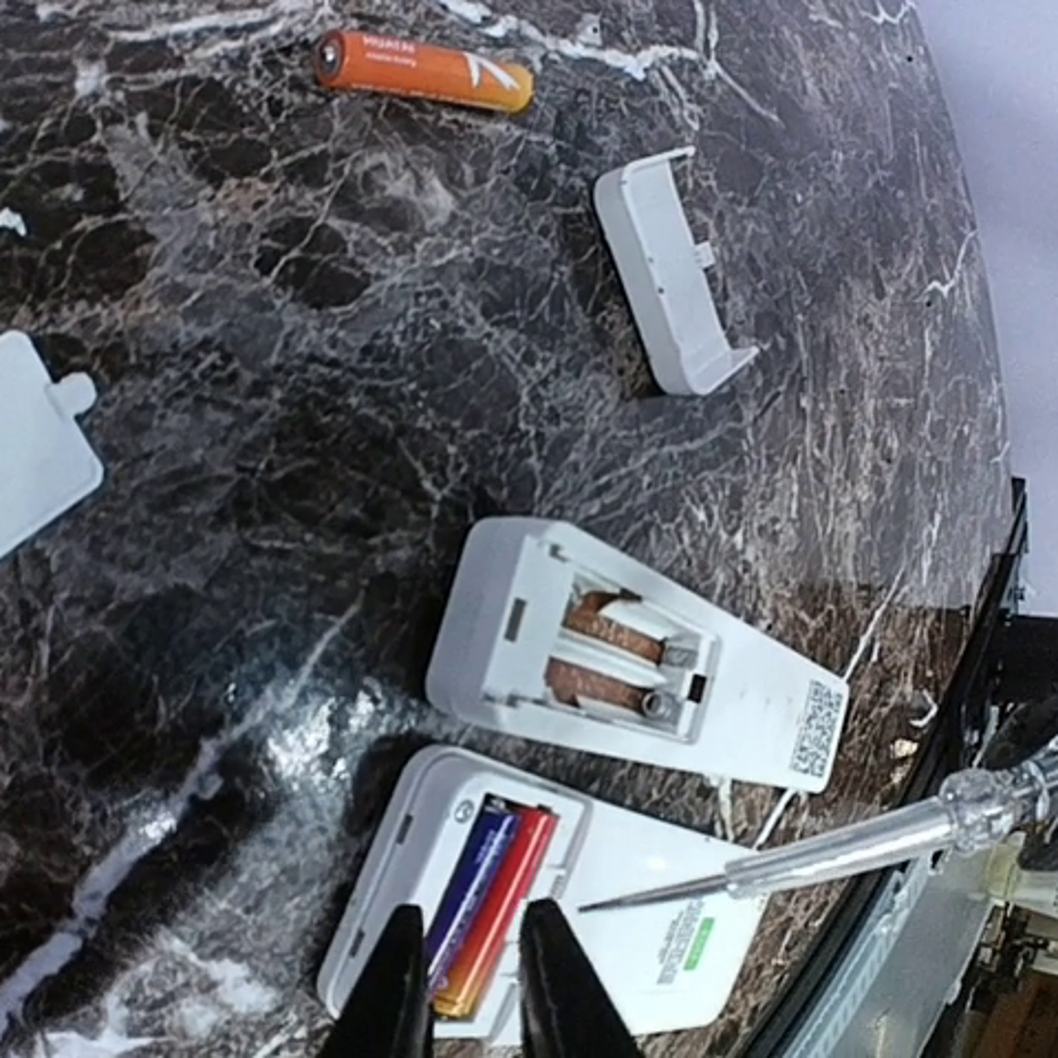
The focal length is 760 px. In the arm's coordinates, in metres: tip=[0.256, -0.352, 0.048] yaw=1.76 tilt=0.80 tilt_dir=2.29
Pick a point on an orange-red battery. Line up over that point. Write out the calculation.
Orange-red battery: pixel (353, 60)
Where the gripper would land: (338, 847)
Offset right in the picture ≈ -0.001 m
Offset up in the picture ≈ 0.128 m
Picture right, in the arm's axes = (cos(yaw), sin(yaw)) = (cos(1.76), sin(1.76)) = (-0.188, 0.982)
Picture up, in the arm's axes = (-sin(yaw), cos(yaw)) = (-0.982, -0.188)
Move = offset right × picture right + offset up × picture up = -0.001 × (-0.188, 0.982) + 0.128 × (-0.982, -0.188) = (-0.126, -0.025) m
Target = tip + move = (0.256, -0.352) + (-0.126, -0.025) = (0.130, -0.377) m
Distance to move = √((-0.126)² + (-0.025)²) = 0.128 m
Lined up before the move (within 0.02 m)? 0.128 ≥ 0.02, so no
